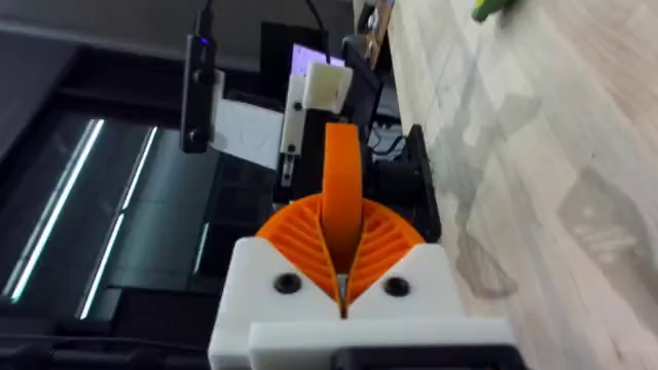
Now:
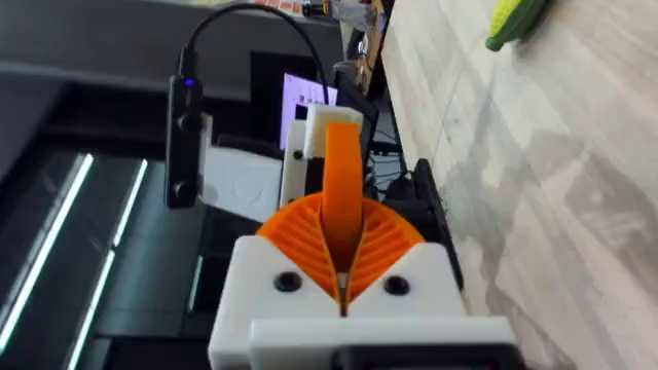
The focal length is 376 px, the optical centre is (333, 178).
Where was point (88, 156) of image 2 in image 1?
[100, 121]
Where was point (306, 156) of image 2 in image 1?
[305, 107]
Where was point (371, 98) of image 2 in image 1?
[379, 74]
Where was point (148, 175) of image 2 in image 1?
[158, 141]
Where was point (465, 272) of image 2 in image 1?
[443, 224]
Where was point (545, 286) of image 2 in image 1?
[503, 226]
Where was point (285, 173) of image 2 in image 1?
[286, 121]
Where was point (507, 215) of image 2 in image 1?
[480, 169]
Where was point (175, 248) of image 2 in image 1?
[182, 214]
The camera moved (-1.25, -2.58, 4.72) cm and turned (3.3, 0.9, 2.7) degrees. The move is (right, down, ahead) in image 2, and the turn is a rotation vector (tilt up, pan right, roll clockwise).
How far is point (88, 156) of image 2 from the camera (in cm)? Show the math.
Same point in image 1: (100, 121)
Lens distortion: small
Without the rotation = (100, 121) rotated by (-3.3, -0.9, -2.7) degrees = (91, 154)
Parallax in x = 91 - 88 = 3 px, too small to triangulate
Depth: about 307.6 cm
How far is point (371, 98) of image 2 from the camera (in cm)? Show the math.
Same point in image 1: (379, 74)
Lens distortion: small
Without the rotation = (379, 74) rotated by (-3.3, -0.9, -2.7) degrees = (368, 95)
Parallax in x = 368 - 371 = -3 px, too small to triangulate
Depth: about 151.2 cm
